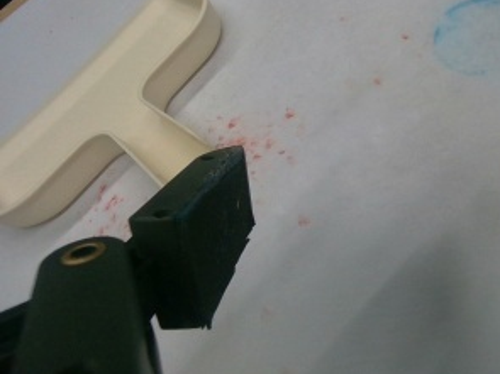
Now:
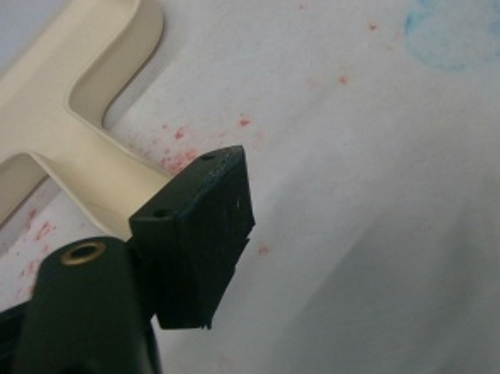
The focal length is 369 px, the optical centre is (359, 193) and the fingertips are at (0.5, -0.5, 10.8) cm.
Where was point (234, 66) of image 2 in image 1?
[281, 68]
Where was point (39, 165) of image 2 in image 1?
[118, 144]
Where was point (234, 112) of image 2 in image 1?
[280, 107]
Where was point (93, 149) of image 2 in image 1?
[162, 132]
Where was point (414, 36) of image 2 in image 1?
[441, 45]
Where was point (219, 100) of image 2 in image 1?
[267, 96]
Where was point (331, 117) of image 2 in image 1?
[366, 112]
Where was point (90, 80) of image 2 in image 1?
[159, 77]
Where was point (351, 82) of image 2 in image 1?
[385, 83]
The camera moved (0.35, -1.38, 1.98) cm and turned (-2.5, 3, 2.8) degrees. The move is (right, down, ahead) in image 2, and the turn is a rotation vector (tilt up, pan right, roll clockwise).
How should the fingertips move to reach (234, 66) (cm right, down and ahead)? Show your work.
Same point in image 1: (281, 68)
Lens distortion: small
Corrected for the turn = (281, 68) rotated by (2.5, -3, -2.8) degrees = (253, 53)
Shift in x = 253 - 234 = 19 px
Pixels from centre = 253 - 359 = -106 px
Depth = (focal length * move right - pixels from centre * move ahead) / shift = (369 * 0.35 - (-106) * 1.98) / 19 = (129.15 - (-209.88)) / 19 = 339.03 / 19 = 17.8 cm
Right of the camera = (x - centre x) * depth / focal length = (234 - 359) * 17.8 / 369 = -6.0 cm
Down from the camera = (y - centre y) * depth / focal length = (66 - 193) * 17.8 / 369 = -6.1 cm
Offset = (right, down, depth) - fingertips = (-6.0, -6.1, 17.8) - (0.5, -0.5, 10.8) = (-6.5, -5.6, 7.0) cm
Would the fingertips close on that exact spot? no
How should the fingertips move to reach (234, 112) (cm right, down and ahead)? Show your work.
Same point in image 1: (280, 107)
Lens distortion: small
Corrected for the turn = (280, 107) rotated by (2.5, -3, -2.8) degrees = (254, 93)
Shift in x = 254 - 234 = 20 px
Pixels from centre = 254 - 359 = -105 px
Depth = (focal length * move right - pixels from centre * move ahead) / shift = (369 * 0.35 - (-105) * 1.98) / 20 = (129.15 - (-207.9)) / 20 = 337.05 / 20 = 16.9 cm
Right of the camera = (x - centre x) * depth / focal length = (234 - 359) * 16.9 / 369 = -5.7 cm
Down from the camera = (y - centre y) * depth / focal length = (112 - 193) * 16.9 / 369 = -3.7 cm
Offset = (right, down, depth) - fingertips = (-5.7, -3.7, 16.9) - (0.5, -0.5, 10.8) = (-6.2, -3.2, 6.1) cm
Would the fingertips close on that exact spot? no
